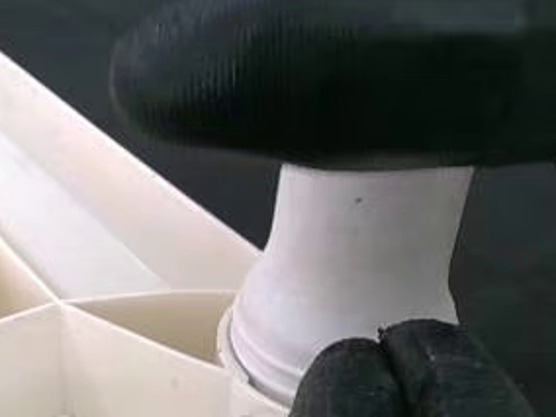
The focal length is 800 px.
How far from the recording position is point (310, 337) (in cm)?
16.7

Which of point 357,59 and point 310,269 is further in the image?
point 310,269

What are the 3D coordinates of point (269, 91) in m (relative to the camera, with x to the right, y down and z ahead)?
(-0.001, -0.014, 0.096)

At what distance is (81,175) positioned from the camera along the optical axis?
0.278 metres

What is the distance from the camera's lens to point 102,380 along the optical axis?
0.185 m

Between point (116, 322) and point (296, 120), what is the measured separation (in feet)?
0.365

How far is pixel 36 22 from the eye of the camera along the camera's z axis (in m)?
0.487

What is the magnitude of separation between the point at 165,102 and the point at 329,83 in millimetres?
20

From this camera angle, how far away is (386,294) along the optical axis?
0.544 ft

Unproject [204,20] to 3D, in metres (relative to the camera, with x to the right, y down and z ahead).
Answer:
(-0.009, -0.022, 0.098)

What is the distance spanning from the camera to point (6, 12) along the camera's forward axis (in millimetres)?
500

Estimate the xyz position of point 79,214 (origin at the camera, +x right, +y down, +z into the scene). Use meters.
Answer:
(-0.067, 0.002, 0.274)

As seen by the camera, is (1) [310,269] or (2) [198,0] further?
(1) [310,269]

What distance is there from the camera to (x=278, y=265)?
17.1cm

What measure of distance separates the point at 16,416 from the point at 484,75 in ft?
0.452

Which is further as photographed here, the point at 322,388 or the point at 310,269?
the point at 310,269

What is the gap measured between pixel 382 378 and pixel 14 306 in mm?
150

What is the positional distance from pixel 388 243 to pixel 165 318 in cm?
6.6

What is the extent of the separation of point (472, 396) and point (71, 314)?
12.9 centimetres

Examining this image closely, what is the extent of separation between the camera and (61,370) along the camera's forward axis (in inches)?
7.43

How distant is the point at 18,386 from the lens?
183mm
